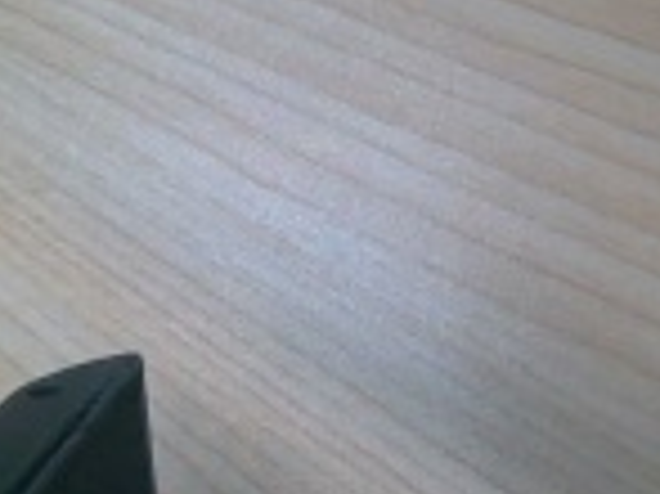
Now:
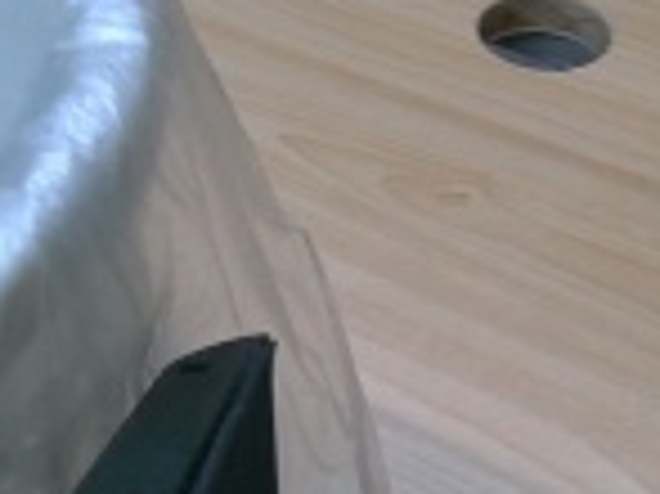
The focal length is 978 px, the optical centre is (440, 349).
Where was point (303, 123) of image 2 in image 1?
out of view
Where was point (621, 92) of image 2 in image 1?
out of view
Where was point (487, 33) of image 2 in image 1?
out of view
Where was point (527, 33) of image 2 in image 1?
out of view
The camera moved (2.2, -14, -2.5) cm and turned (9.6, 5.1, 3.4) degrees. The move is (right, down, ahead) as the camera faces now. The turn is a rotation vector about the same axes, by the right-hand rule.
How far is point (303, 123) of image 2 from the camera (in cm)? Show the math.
In image 1: out of view, so can't triangulate
Depth by eye: about 32.3 cm
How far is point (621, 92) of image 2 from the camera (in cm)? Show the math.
In image 1: out of view, so can't triangulate
Depth by eye: about 34.0 cm
